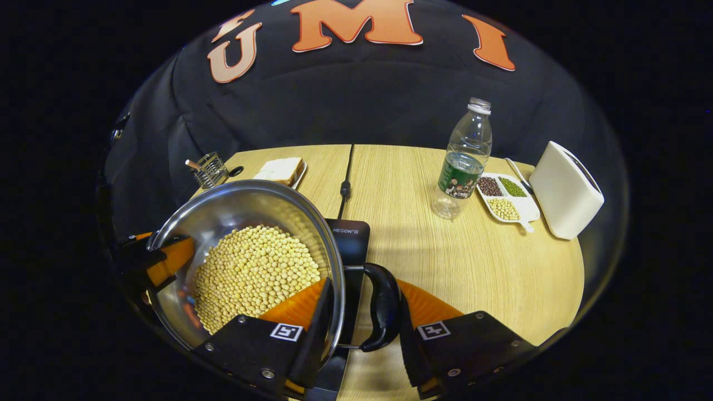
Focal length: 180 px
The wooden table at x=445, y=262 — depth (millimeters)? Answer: 249 mm
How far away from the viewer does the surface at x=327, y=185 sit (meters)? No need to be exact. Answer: 0.40 m
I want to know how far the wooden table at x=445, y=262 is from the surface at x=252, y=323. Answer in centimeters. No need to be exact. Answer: 27 cm
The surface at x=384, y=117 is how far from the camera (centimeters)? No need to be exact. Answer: 48 cm
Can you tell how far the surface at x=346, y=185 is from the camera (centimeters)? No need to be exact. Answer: 36 cm
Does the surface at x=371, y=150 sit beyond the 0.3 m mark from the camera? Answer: Yes
